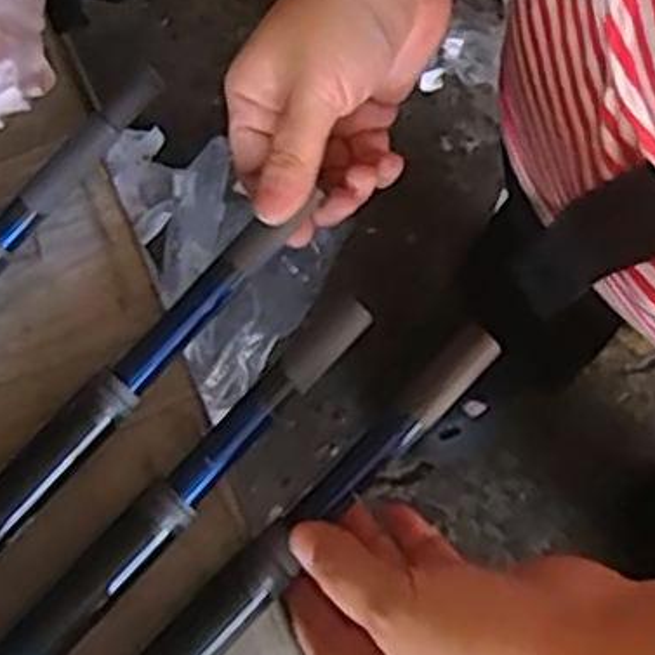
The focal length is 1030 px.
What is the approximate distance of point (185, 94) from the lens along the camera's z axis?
126.6 cm

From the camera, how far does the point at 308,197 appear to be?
384 mm

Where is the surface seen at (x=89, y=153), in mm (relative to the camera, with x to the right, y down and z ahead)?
(-93, -68, 392)

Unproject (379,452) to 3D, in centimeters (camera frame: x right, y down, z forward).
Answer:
(1.8, 4.3, 38.5)

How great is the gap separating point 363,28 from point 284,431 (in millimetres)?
859

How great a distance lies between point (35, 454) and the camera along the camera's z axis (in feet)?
1.232

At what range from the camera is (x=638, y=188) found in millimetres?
366

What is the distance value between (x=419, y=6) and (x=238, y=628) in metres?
0.231

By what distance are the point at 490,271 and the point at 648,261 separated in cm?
70.5

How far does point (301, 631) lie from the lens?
381 millimetres

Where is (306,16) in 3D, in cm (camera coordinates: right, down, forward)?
(-0.7, -11.5, 36.6)

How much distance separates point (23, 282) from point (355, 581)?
171 millimetres

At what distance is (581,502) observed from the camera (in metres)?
1.142

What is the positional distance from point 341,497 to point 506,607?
82 millimetres

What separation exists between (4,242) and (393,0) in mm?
173

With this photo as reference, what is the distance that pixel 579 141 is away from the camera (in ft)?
1.318

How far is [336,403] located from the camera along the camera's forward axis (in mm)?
1207

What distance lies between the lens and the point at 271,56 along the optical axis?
375 millimetres
